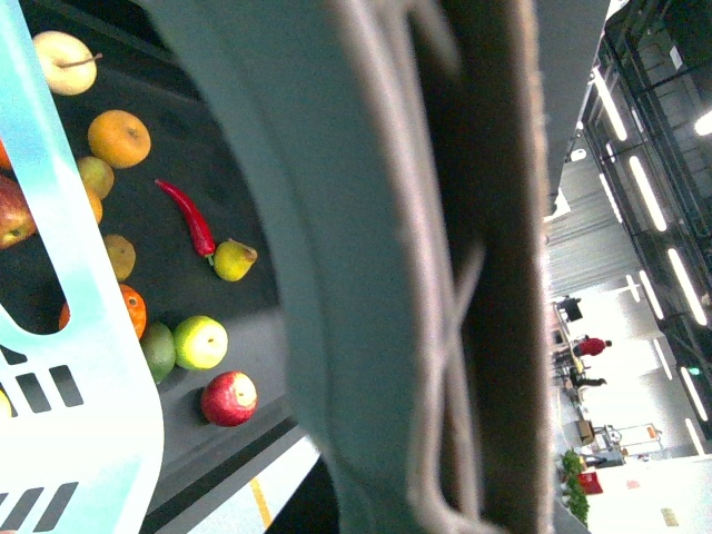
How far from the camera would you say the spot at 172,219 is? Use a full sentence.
In this image, the depth of the spot at 172,219 is roughly 73.8 centimetres.
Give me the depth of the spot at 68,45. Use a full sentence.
The estimated depth of the spot at 68,45 from the camera is 58.6 centimetres.
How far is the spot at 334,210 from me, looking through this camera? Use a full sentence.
The z-distance from the camera to the spot at 334,210 is 6.1 centimetres.
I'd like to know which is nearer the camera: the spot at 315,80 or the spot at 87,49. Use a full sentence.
Measured from the camera, the closer of the spot at 315,80 and the spot at 87,49 is the spot at 315,80.
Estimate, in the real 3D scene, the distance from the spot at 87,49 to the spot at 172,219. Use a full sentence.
The spot at 172,219 lies at a distance from the spot at 87,49 of about 26.5 centimetres.
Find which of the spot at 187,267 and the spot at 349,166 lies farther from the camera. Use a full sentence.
Between the spot at 349,166 and the spot at 187,267, the one that lies farther from the camera is the spot at 187,267.
